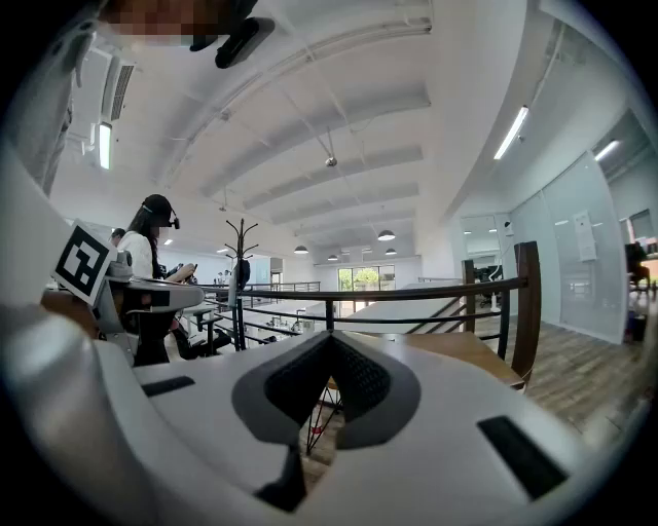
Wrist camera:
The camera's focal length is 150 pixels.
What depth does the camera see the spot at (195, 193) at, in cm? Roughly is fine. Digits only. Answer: 360
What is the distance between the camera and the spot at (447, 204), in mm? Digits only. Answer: 2208
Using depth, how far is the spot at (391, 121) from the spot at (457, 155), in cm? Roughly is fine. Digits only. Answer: 155
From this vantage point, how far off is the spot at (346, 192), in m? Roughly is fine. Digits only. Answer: 4.74
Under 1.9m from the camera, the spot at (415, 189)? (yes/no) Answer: no
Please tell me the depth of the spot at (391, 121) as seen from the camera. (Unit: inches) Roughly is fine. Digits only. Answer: 88
